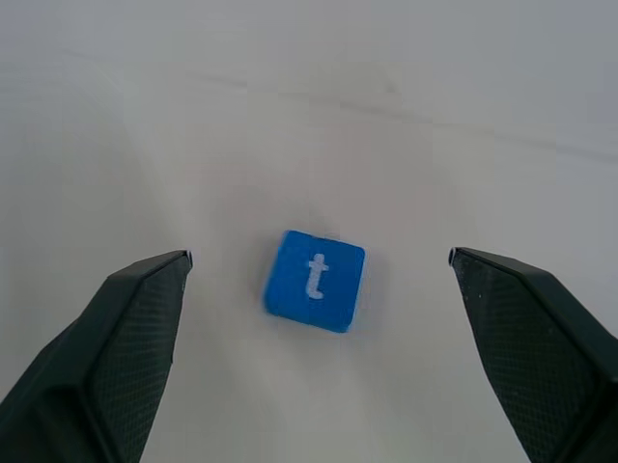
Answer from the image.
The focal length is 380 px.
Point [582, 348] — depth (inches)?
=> 2.3 inches
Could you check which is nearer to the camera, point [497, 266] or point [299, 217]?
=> point [497, 266]
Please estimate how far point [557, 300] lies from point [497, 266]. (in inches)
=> 0.6 inches
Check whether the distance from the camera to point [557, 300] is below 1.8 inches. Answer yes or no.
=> no
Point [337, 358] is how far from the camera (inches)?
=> 5.8 inches
